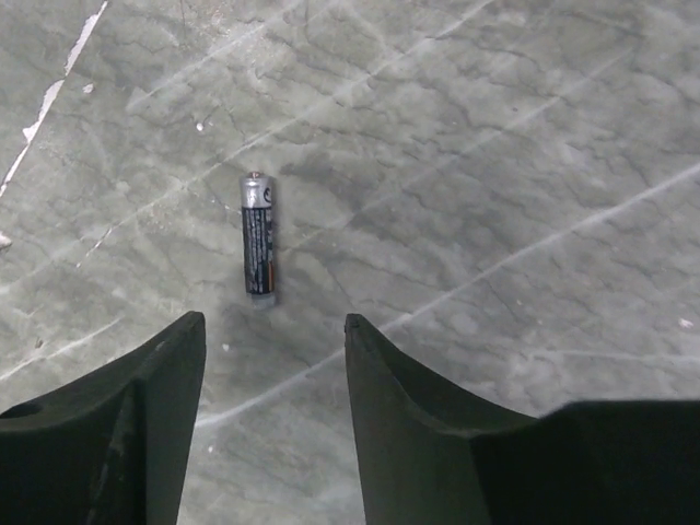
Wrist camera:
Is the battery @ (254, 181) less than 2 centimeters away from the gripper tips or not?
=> no
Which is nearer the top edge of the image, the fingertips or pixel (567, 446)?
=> the fingertips
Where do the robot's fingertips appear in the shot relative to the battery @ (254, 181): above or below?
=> below
